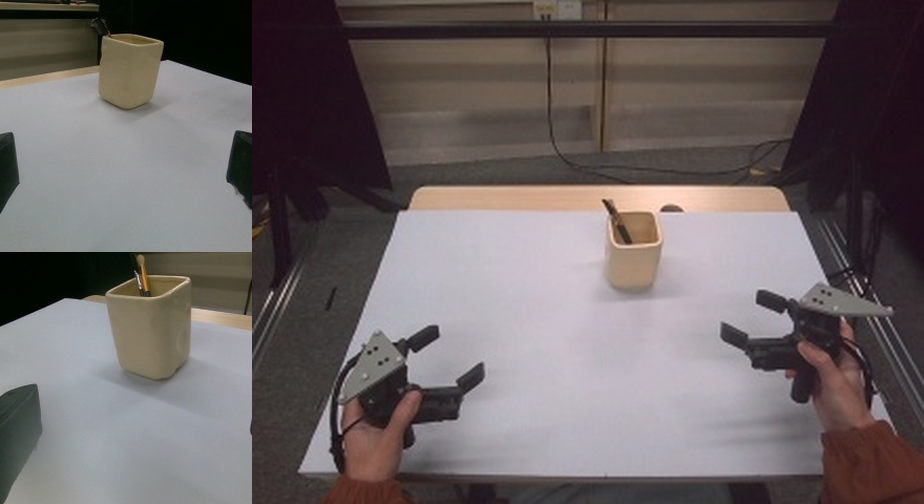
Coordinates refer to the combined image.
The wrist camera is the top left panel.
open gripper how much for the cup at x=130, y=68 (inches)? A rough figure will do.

4 inches

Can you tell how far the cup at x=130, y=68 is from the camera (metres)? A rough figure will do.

0.35 metres

